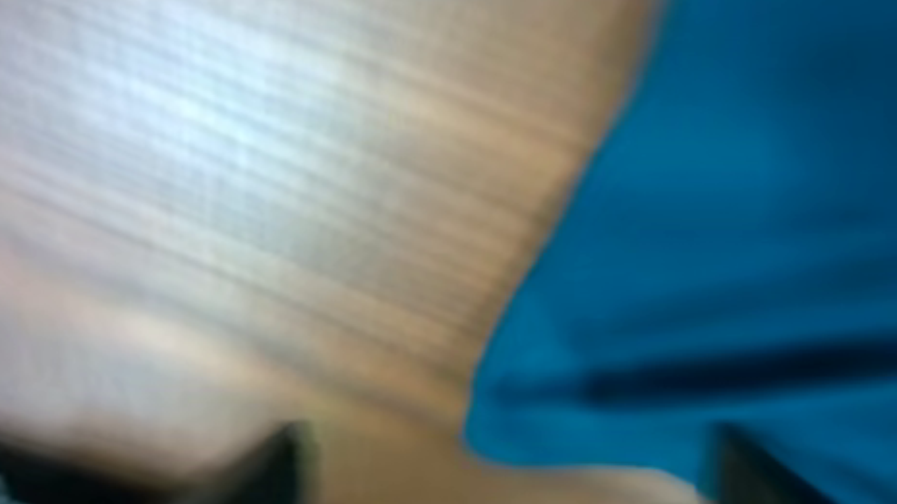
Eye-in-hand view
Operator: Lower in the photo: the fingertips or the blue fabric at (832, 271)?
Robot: the fingertips
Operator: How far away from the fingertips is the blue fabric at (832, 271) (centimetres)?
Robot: 10.5
